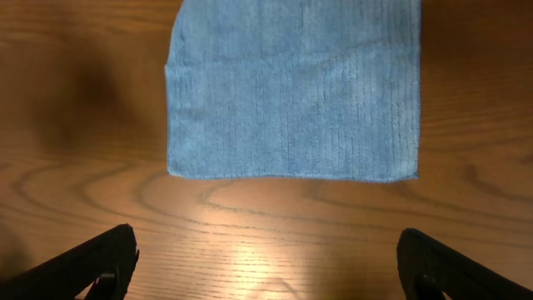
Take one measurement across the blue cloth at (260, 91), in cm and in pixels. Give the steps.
Actual size: about 30.4 cm
Opposite edges: (167, 91), (419, 91)
Apparent size = 419 - 167 = 252 px
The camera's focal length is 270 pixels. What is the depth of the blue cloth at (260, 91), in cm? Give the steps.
Depth = focal length * actual size / apparent size = 270 * 30.4 / 252 = 32.6 cm
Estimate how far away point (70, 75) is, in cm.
38.4
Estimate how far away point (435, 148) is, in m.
0.296
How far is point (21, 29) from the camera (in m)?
0.398
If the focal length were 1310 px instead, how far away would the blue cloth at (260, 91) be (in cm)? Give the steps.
Depth = focal length * actual size / apparent size = 1310 * 30.4 / 252 = 158.0 cm
